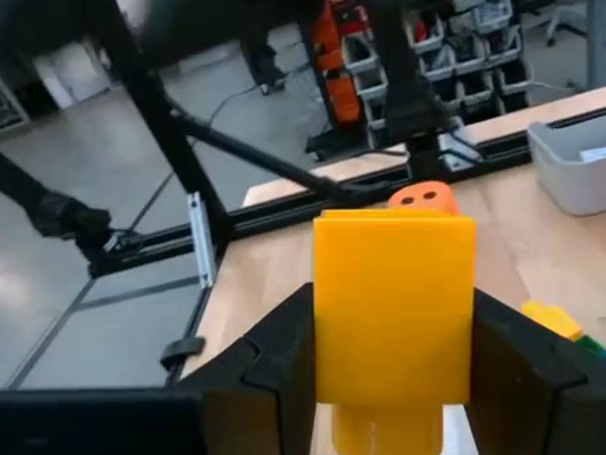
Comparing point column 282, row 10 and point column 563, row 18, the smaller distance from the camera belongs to point column 282, row 10.
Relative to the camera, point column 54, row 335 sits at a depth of 8 ft.
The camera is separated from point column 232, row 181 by 10 ft.
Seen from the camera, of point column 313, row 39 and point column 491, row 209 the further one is point column 313, row 39.
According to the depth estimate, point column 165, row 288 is 8 ft from the camera.
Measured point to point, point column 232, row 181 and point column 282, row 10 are 10 ft apart.
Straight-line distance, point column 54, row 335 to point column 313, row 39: 7 ft.
